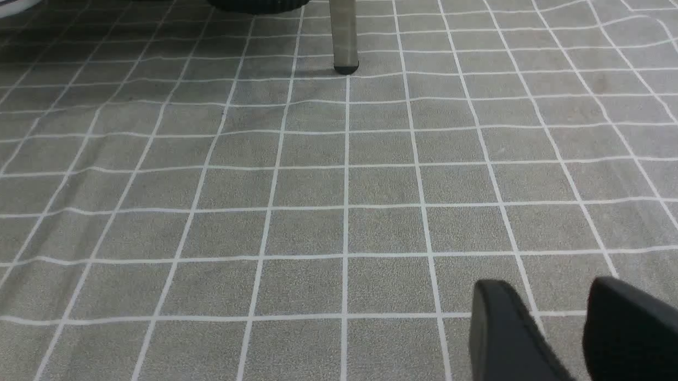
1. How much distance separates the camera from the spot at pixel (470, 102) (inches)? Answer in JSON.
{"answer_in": 15.3}
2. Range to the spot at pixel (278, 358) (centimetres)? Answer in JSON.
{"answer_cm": 23.6}
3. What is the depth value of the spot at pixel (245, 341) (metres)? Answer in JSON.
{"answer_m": 0.243}
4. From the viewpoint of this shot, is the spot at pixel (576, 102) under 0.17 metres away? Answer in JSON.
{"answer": false}
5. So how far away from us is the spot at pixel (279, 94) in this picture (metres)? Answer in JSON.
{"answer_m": 0.408}
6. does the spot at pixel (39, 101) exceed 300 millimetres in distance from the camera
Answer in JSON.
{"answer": true}
